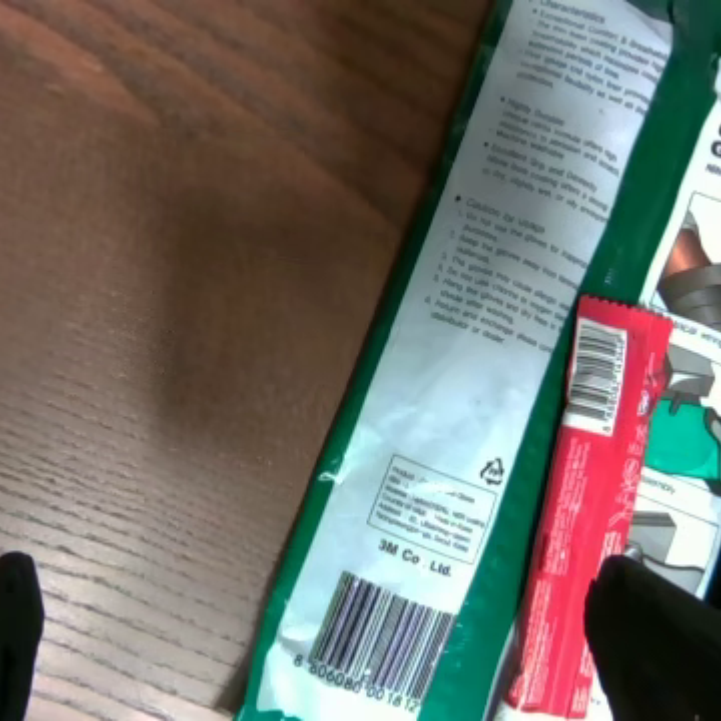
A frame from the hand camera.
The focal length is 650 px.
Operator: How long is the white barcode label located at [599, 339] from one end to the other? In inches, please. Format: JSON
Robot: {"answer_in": 1.3}
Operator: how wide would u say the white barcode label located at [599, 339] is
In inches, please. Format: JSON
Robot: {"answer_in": 0.6}
